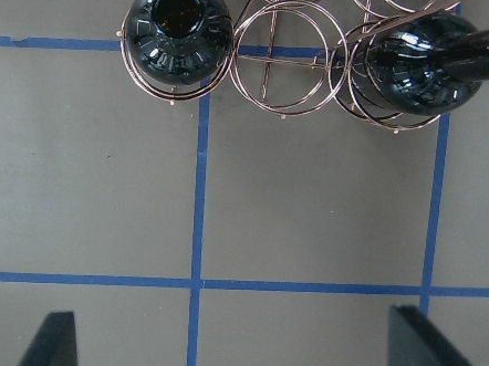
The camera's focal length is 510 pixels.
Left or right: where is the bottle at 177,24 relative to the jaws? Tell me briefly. Horizontally, the bottle at 177,24 is offset from the gripper to the left.
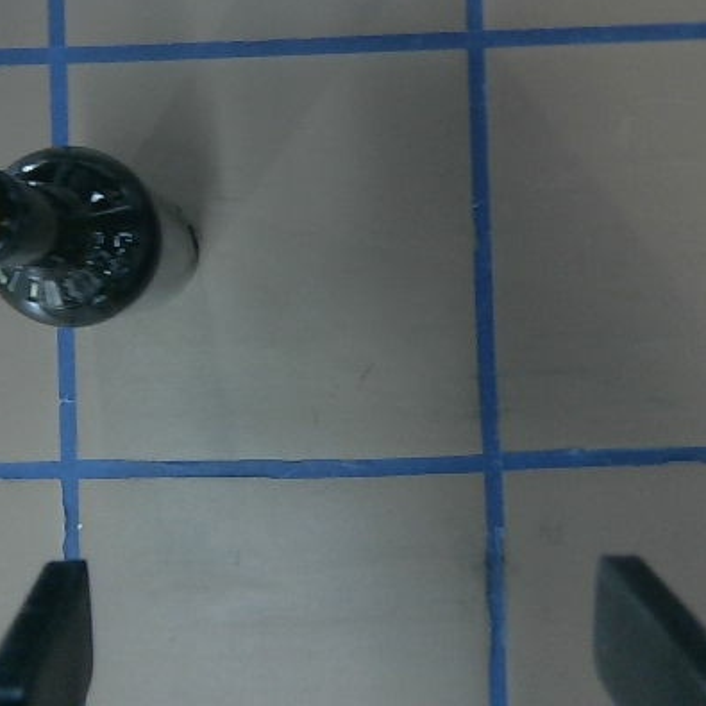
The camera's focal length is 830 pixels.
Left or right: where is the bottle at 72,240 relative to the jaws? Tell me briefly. Horizontally, the bottle at 72,240 is offset from the gripper to the left.
